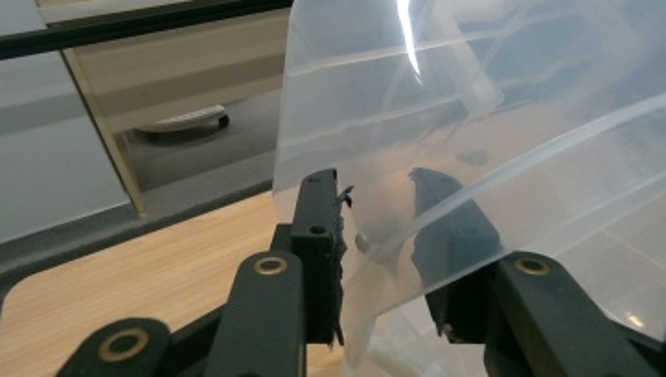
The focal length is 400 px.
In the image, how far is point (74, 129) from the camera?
1.218 m

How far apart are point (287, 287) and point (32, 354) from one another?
1.297 feet

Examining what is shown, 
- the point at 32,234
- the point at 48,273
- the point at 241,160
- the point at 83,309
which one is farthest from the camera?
the point at 241,160

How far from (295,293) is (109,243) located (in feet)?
4.970

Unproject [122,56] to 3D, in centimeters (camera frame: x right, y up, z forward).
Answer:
(-64.4, 40.6, 121.0)

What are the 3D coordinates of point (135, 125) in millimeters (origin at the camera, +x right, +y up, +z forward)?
(-661, 209, 1331)

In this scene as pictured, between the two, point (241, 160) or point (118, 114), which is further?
point (241, 160)

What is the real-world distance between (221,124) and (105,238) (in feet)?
2.712

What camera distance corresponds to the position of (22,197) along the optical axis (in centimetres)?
124.2

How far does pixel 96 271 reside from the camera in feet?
1.367

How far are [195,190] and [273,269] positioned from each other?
1.600 meters

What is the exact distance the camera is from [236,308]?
6.1 centimetres

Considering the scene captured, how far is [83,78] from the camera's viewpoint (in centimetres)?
118.1

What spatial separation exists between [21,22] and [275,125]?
3.556ft

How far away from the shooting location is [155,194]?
1576 mm

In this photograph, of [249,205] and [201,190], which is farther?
[201,190]

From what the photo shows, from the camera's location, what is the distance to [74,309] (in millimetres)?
379

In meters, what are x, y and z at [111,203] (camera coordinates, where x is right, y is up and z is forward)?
(-0.772, -0.051, 1.391)

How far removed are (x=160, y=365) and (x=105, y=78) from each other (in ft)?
4.569

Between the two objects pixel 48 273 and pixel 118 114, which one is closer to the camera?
pixel 48 273

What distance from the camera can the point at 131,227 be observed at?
55.97 inches

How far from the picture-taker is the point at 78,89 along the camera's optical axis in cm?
117.9

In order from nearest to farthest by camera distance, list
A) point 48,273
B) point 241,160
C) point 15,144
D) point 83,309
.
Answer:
point 83,309 → point 48,273 → point 15,144 → point 241,160
